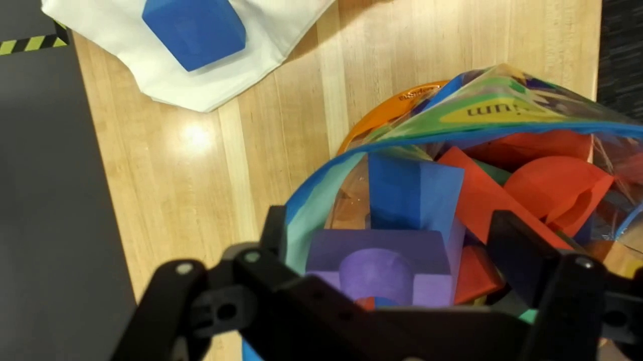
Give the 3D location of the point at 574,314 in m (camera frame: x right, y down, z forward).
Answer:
(0.058, 0.031, 0.085)

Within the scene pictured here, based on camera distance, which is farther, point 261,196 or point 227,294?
point 261,196

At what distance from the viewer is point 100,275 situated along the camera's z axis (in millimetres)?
1823

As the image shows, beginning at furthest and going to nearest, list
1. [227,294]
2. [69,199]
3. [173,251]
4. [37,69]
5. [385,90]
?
[69,199] → [37,69] → [173,251] → [385,90] → [227,294]

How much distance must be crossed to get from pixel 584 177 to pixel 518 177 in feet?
0.146

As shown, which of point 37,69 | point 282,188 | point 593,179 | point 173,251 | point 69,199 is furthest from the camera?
point 69,199

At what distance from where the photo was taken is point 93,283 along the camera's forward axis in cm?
184.1

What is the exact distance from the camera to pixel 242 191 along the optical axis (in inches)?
18.81

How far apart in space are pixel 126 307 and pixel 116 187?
5.363 feet

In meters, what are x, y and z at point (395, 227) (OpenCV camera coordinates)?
(0.046, 0.029, 0.230)

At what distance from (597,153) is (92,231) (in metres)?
1.990

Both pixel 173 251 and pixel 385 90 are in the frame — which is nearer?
pixel 385 90

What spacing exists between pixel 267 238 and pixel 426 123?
0.096 meters

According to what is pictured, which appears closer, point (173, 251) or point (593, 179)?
point (593, 179)

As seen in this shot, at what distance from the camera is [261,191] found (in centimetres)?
47.4

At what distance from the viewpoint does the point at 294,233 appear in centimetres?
21.9

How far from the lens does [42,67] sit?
160.4cm

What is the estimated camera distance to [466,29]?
15.38 inches

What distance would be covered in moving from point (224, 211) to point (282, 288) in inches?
16.34

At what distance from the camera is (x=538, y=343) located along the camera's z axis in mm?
73

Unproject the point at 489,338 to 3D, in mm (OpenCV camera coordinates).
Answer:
(39, 36, 85)

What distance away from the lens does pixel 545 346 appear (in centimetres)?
7.2

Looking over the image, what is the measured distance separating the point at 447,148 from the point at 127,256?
1.525 feet
